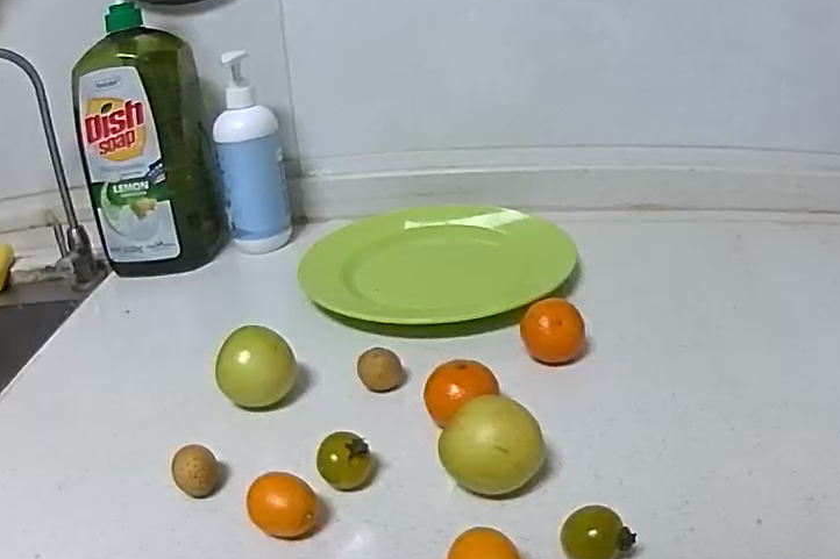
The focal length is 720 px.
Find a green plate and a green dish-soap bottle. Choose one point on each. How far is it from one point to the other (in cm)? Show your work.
Green plate: at (421, 266), depth ≈ 58.9 cm
Green dish-soap bottle: at (144, 135), depth ≈ 54.6 cm
Gap in the image plane ≈ 26.3 cm
Depth gap = 58.9 − 54.6 = 4.3 cm
Straight-line distance = √(gap in the image plane² + depth gap²) = √(26.3² + 4.3²) = 26.6 cm
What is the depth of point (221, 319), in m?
0.54
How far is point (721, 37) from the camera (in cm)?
61.4
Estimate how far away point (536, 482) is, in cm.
36.6
